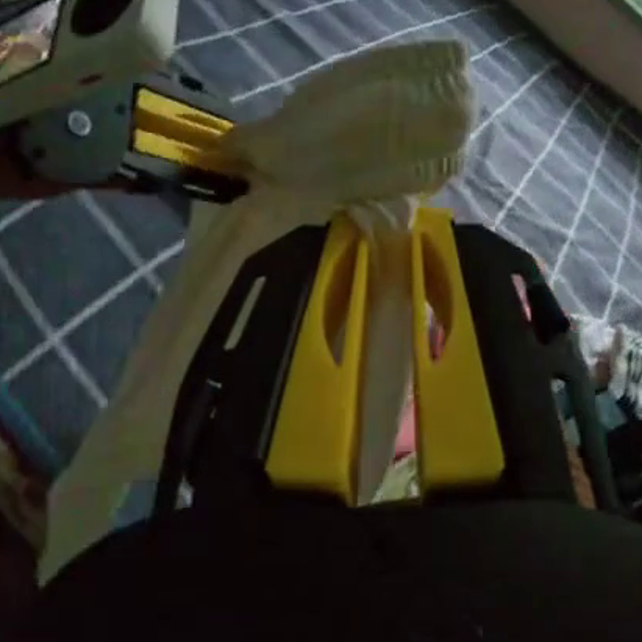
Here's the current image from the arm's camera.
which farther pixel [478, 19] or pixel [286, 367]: pixel [478, 19]
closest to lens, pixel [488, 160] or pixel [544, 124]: pixel [488, 160]
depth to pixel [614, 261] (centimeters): 95
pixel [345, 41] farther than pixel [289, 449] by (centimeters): 84
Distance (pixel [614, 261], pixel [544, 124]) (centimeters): 47
